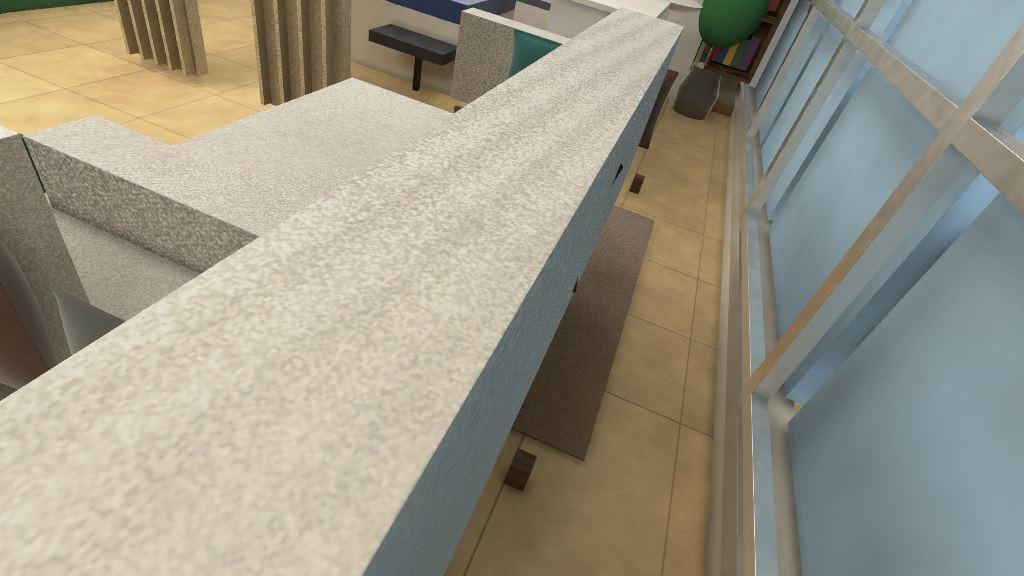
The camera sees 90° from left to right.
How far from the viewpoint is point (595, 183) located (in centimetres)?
67.6

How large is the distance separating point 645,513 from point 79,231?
161.6 centimetres

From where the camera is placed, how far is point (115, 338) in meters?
0.318

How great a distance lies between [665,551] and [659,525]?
72 millimetres

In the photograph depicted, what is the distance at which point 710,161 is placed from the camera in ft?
12.488

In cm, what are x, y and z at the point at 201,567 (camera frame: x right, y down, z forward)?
(-14.3, 12.9, 23.5)

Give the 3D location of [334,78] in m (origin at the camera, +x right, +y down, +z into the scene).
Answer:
(-0.928, -1.096, 2.663)

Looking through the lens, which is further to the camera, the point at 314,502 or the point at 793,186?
the point at 793,186

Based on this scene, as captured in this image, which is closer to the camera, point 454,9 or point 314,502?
point 314,502

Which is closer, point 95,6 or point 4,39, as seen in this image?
point 4,39

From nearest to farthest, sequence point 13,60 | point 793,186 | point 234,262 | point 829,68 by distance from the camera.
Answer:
point 234,262 → point 829,68 → point 793,186 → point 13,60

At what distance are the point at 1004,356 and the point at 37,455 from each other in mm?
1149

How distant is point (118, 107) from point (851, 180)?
10.881 ft

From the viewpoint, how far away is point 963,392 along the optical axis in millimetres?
850

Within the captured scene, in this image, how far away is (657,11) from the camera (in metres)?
3.051

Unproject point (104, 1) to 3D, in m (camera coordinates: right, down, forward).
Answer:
(-2.962, -2.083, 3.701)

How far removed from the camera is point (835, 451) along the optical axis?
113.8 cm

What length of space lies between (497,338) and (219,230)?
0.874 metres

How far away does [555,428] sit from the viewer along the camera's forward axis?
1637 millimetres

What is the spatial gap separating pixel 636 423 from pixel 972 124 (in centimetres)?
119.0

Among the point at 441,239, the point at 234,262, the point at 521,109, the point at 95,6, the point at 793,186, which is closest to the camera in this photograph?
the point at 234,262

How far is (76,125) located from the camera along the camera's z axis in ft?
3.785

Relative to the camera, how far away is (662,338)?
2114 mm
